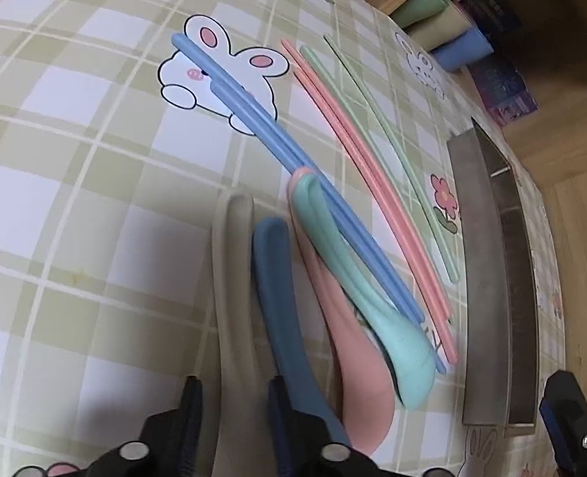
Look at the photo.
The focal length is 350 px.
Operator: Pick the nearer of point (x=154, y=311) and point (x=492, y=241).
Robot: Point (x=154, y=311) is closest.
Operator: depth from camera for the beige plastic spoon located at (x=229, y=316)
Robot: About 135 mm from the camera.
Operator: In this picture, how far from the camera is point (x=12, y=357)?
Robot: Point (x=12, y=357) sits about 85 mm away.
